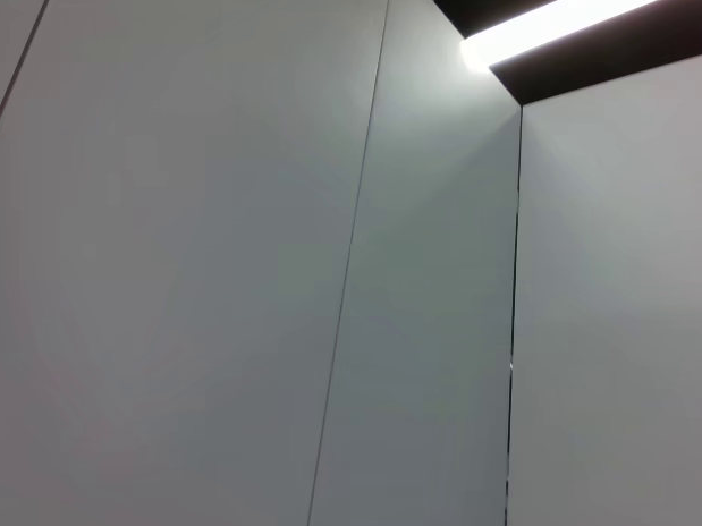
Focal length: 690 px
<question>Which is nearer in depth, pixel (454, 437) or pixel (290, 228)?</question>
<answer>Pixel (290, 228)</answer>
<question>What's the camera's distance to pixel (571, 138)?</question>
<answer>~116.4 cm</answer>
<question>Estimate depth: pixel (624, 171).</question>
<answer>~107.2 cm</answer>
